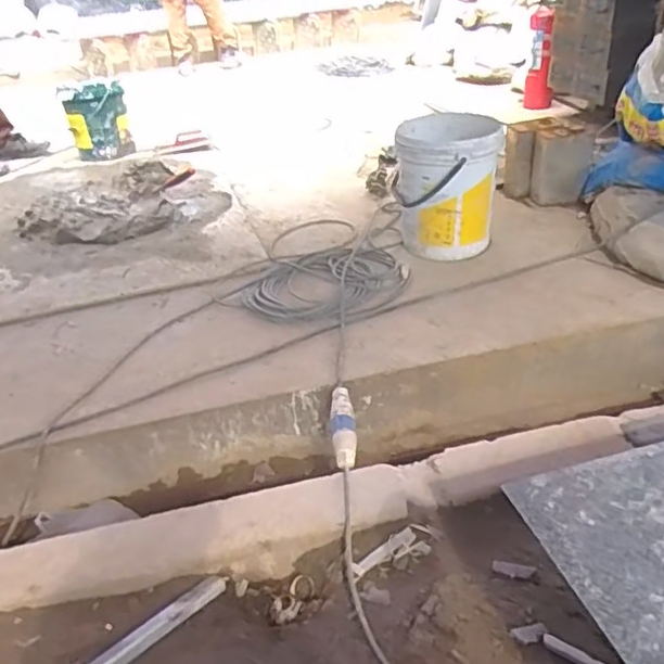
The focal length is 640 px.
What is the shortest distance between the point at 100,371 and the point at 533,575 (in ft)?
3.654

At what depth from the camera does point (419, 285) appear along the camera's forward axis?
176.4 centimetres

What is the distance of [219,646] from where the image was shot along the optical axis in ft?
3.132

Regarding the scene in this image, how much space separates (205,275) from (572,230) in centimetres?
114.4

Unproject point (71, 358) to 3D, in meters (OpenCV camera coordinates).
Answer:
(-0.670, 0.068, 1.642)

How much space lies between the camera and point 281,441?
1.496 m

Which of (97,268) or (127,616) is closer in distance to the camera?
(127,616)

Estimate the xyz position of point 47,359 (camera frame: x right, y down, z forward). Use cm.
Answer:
(-72.9, 7.1, 163.8)

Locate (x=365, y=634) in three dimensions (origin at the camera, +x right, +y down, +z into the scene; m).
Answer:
(0.048, 0.439, 0.929)

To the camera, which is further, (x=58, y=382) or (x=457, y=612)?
(x=58, y=382)

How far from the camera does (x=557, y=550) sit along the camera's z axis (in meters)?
0.766

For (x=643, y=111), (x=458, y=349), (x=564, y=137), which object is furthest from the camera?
(x=564, y=137)

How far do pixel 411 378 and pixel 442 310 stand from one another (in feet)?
0.870

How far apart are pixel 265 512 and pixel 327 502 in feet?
0.351

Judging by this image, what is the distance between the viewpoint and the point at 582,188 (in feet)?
7.159

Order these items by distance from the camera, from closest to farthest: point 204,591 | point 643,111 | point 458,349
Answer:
1. point 204,591
2. point 458,349
3. point 643,111

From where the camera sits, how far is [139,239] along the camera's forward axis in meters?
2.242

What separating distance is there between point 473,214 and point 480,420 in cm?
60.4

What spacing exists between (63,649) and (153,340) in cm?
87.0

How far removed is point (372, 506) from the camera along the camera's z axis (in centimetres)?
109.8

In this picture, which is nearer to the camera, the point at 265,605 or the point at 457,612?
the point at 457,612

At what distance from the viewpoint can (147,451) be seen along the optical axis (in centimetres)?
143.2

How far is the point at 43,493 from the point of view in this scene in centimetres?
142.4
